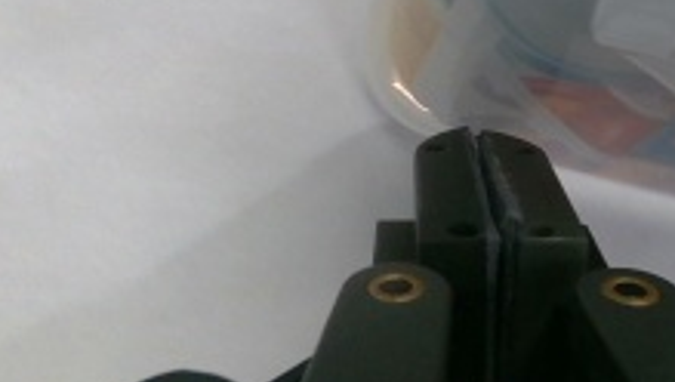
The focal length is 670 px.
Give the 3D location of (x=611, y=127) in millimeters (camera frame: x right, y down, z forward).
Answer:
(48, -11, 112)

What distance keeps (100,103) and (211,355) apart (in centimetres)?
4.3

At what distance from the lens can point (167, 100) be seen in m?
0.11

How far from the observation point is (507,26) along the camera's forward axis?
0.12 m

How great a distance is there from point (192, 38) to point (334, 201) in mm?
36

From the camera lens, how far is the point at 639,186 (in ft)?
0.38

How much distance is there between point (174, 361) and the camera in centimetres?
9.8

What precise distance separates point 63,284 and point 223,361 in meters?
0.03

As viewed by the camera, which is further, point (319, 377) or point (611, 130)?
point (611, 130)

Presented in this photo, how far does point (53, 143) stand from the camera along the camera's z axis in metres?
0.11

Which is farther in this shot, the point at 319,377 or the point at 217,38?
the point at 217,38

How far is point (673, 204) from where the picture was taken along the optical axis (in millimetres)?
114

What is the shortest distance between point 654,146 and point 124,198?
0.290 feet

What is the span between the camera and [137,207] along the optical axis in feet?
0.34

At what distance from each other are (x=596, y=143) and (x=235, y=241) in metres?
0.06

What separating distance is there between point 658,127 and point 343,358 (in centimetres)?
8.2

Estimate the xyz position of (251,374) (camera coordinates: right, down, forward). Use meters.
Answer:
(-0.012, 0.027, 0.099)

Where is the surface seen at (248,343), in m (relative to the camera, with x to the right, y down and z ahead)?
(-0.013, 0.022, 0.100)

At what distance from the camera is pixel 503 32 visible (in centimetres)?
11.6

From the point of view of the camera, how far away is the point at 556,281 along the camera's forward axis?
0.07 meters
